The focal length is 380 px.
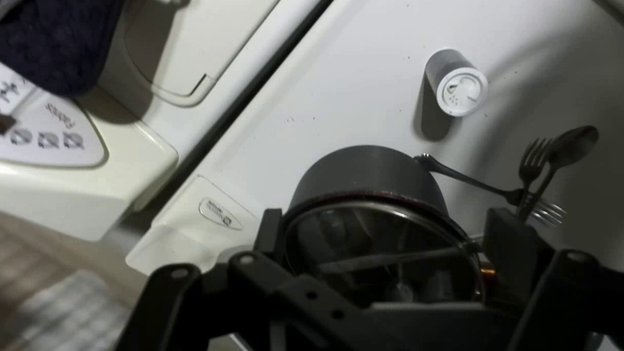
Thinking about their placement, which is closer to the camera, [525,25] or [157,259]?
[525,25]

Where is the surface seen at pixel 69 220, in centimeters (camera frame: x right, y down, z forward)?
(-27.3, 5.1, 42.7)

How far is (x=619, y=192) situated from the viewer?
16.58 inches

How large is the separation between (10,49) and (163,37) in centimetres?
13.8

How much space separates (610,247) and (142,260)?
1.887 ft

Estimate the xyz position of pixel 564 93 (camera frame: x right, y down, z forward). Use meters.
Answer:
(0.260, -0.085, 0.388)

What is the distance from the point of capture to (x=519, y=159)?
1.394 feet

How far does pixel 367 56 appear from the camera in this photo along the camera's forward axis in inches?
15.86

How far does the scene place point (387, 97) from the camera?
41.9 cm

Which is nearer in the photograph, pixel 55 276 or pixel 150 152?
pixel 150 152

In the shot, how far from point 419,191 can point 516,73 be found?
0.18 metres

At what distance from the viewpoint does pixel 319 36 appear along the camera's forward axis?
0.40 metres

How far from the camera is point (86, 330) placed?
629 mm

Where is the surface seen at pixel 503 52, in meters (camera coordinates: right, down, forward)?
(0.193, -0.125, 0.381)

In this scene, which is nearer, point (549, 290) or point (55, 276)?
point (549, 290)

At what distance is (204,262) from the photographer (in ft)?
1.59

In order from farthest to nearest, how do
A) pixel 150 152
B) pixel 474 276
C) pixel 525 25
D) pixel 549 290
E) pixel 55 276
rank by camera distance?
pixel 55 276 > pixel 150 152 > pixel 525 25 > pixel 474 276 > pixel 549 290

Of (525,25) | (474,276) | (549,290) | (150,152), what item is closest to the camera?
(549,290)

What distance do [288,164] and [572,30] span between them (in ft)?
1.07

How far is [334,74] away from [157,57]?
7.86 inches

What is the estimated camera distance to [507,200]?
0.45 metres

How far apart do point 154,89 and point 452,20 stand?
335 mm

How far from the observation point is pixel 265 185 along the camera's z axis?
48.8cm
